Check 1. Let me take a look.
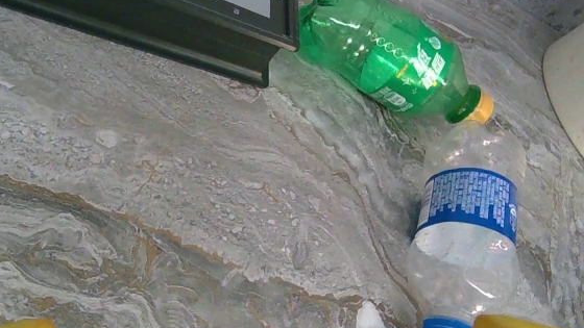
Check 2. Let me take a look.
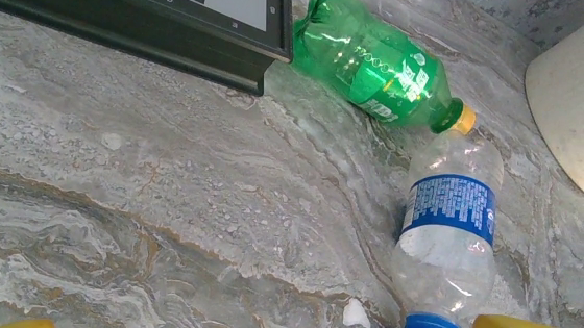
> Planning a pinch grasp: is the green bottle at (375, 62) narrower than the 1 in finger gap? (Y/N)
N.
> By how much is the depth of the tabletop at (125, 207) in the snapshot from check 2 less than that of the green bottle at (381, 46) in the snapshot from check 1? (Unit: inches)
1.9 in.
